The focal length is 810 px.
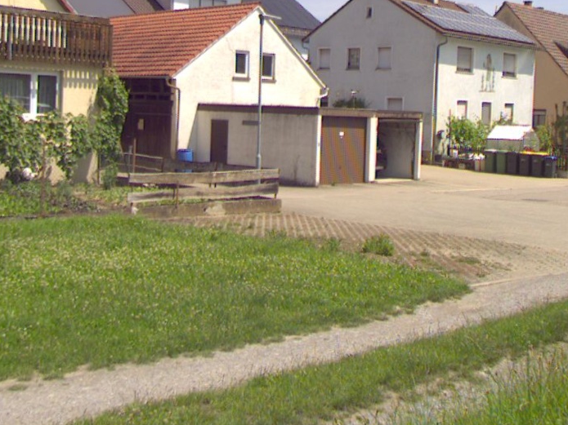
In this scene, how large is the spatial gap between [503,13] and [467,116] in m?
15.7

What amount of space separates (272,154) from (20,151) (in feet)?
33.0

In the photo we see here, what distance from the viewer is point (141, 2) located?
43.2 meters

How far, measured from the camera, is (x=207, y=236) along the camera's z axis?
1232cm

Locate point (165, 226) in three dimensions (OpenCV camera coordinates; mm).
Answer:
(-1928, 206, 13108)

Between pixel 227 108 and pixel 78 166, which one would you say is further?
pixel 227 108

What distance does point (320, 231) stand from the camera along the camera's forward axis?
14574 millimetres

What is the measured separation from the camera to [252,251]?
1116 centimetres

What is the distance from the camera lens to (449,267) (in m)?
11.4

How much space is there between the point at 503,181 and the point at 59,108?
18.7 meters

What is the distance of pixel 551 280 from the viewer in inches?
426

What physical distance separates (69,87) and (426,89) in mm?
23991

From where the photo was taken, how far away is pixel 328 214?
17.5m

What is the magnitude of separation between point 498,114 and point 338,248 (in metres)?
36.2

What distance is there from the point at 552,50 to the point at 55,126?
4151 cm

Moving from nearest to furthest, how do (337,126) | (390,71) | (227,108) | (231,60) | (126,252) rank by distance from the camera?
(126,252)
(337,126)
(227,108)
(231,60)
(390,71)

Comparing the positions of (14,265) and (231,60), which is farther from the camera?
(231,60)

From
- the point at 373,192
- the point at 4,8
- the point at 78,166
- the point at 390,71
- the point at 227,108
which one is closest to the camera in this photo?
the point at 4,8

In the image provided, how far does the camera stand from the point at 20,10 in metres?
20.1

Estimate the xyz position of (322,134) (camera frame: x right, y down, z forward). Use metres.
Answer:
(1.25, -2.47, 26.53)

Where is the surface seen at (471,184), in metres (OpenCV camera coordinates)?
(6.79, -1.00, 29.99)

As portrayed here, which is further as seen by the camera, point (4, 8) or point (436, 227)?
point (4, 8)

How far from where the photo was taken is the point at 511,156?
38350 mm
